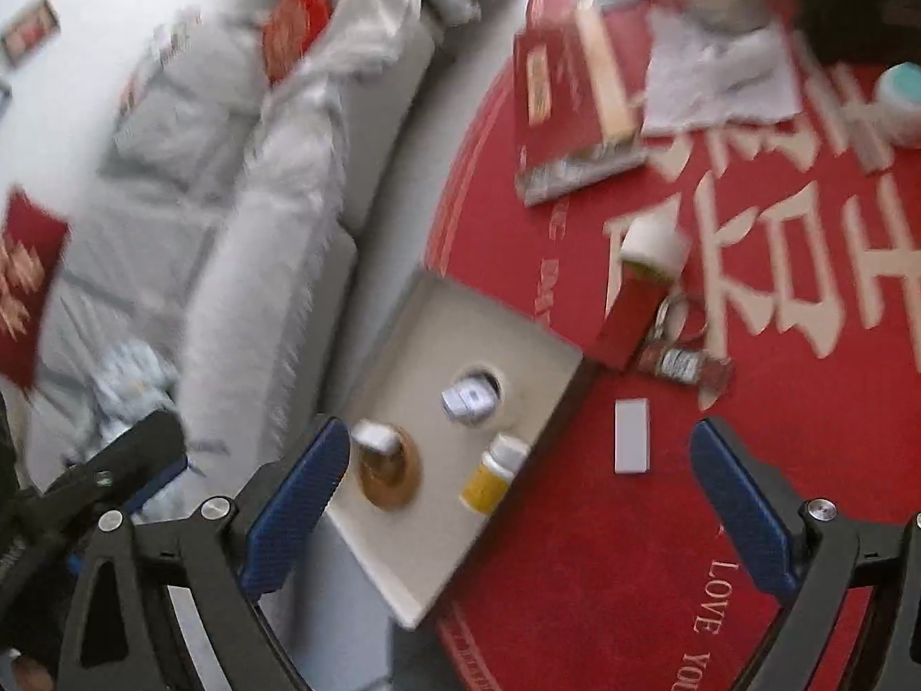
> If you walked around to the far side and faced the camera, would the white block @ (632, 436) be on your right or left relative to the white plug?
Left
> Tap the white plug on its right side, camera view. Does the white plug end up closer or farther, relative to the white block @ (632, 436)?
Farther
